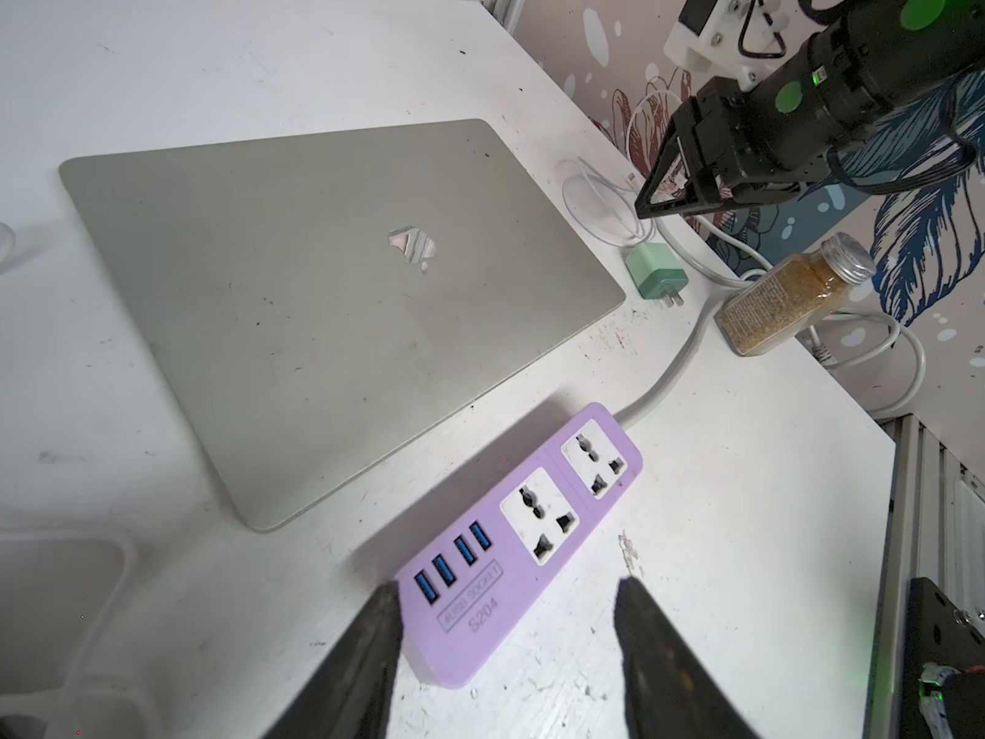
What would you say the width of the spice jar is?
2.2 inches

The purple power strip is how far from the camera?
7.1 inches

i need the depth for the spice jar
13.4 inches

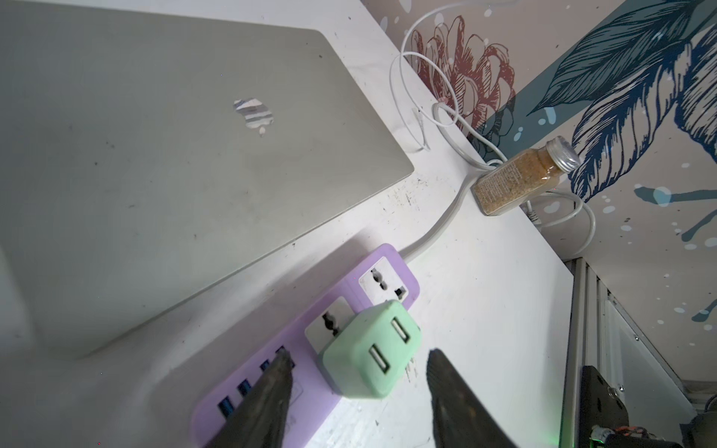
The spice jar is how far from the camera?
12.1 inches

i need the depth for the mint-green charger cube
4.4 inches

